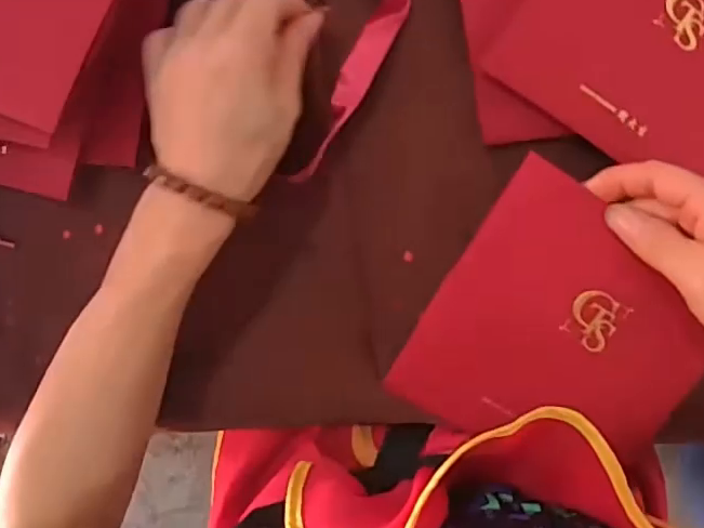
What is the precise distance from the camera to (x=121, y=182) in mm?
374

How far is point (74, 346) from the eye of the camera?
0.295m

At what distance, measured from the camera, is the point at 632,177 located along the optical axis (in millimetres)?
279

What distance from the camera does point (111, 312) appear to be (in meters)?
0.296

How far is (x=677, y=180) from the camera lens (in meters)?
0.261

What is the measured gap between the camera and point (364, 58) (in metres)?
0.345

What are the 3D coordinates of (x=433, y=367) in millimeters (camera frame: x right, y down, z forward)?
(41, 52, 332)

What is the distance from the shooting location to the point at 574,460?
25.8cm

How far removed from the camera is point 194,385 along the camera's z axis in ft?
1.287

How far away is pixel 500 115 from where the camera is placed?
0.336 m
